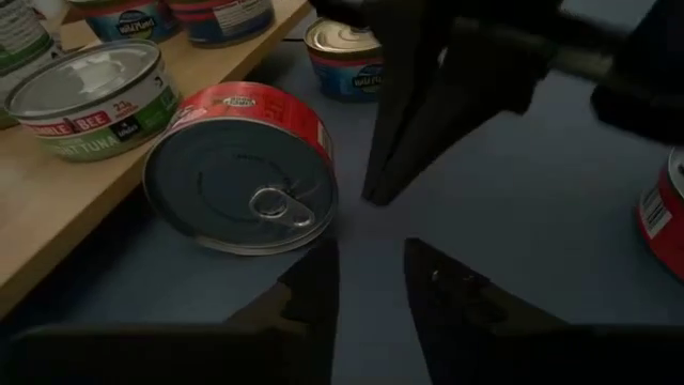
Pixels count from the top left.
If a marble started at the barcode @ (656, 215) and rolled straight toward the right edge of the photo, would it cross the photo's centre line? No
Which way should the gripper move sideways to bump into the barcode, left or right, from the camera's view? Right
